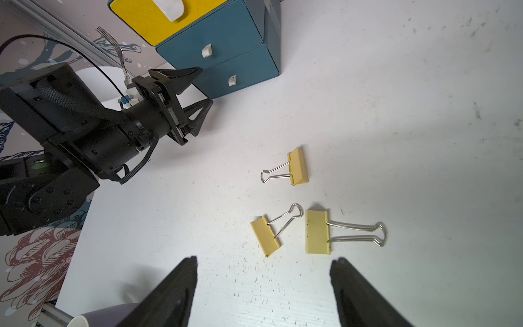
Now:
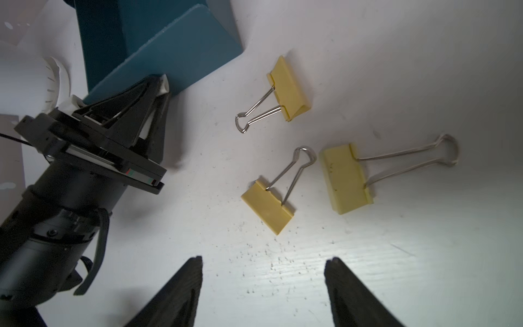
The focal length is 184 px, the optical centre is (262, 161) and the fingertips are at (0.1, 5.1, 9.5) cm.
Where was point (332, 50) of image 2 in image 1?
[328, 153]
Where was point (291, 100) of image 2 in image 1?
[297, 174]
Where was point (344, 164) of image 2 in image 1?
[318, 223]
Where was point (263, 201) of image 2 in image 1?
[263, 231]
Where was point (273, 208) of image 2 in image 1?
[268, 238]
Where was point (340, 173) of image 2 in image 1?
[313, 228]
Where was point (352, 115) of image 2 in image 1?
[331, 195]
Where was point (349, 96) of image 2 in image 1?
[331, 182]
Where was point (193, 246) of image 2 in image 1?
[207, 249]
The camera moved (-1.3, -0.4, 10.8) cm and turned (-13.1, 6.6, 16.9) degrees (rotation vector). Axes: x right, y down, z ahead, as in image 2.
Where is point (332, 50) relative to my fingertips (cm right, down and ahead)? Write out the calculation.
In image 1: (328, 153)
Lens distortion: small, but non-square pixels can throw off triangulation
Estimated depth ~ 17.2 cm
Right of the camera ~ 6.6 cm
Down from the camera ~ -9.7 cm
Offset = (right, down, depth) - fingertips = (6.6, -9.7, 17.2) - (0.1, 5.1, 9.5) = (6.5, -14.8, 7.7) cm
Would the fingertips close on that exact spot? no
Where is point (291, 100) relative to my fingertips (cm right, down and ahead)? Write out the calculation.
In image 1: (297, 174)
Lens distortion: small, but non-square pixels can throw off triangulation
Estimated depth ~ 17.5 cm
Right of the camera ~ 2.8 cm
Down from the camera ~ -5.4 cm
Offset = (right, down, depth) - fingertips = (2.8, -5.4, 17.5) - (0.1, 5.1, 9.5) = (2.7, -10.5, 8.0) cm
Would the fingertips close on that exact spot? no
